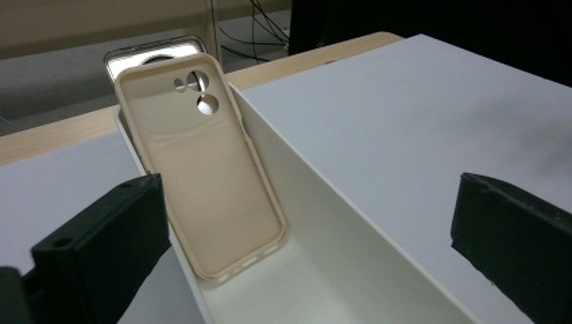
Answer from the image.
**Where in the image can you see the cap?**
No cap in this image

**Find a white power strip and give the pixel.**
No white power strip visible

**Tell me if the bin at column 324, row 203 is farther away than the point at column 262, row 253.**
No

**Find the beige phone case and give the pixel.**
column 204, row 177

